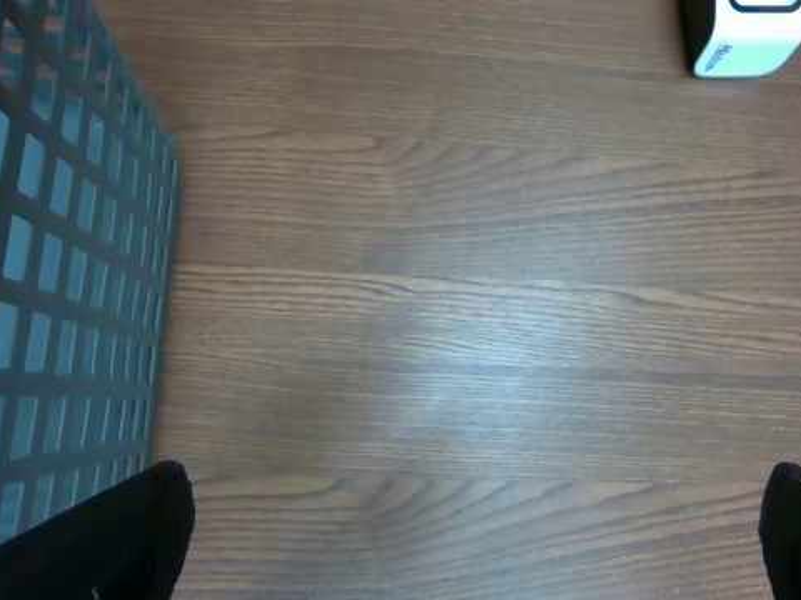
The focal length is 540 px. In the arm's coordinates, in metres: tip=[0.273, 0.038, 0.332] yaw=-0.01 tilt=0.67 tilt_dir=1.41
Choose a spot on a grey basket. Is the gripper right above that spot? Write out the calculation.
Grey basket: at (55, 190)
Spot straight below the gripper: (415, 433)
Offset right in the image ≈ -0.174 m
Offset up in the image ≈ 0.113 m
Image right, in the arm's axes = (cos(yaw), sin(yaw)) = (cos(-0.01), sin(-0.01)) = (1.000, -0.010)
Image up, in the arm's axes = (-sin(yaw), cos(yaw)) = (0.010, 1.000)
Move = offset right × image right + offset up × image up = -0.174 × (1.000, -0.010) + 0.113 × (0.010, 1.000) = (-0.173, 0.115) m
Target = tip + move = (0.273, 0.038) + (-0.173, 0.115) = (0.100, 0.153) m
Distance to move = √((-0.173)² + 0.115²) = 0.208 m
Lined up (within 0.02 m)? 0.208 ≥ 0.02, so no
